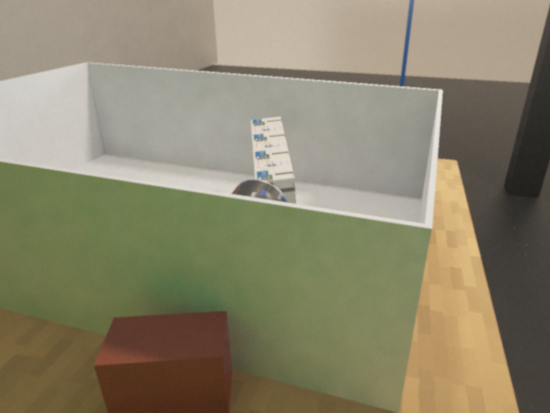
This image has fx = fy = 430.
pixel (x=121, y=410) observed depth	33 cm
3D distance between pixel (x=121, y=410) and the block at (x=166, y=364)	6 cm
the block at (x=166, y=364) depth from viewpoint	31 cm
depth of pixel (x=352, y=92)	63 cm
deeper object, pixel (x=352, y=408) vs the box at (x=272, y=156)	the box at (x=272, y=156)
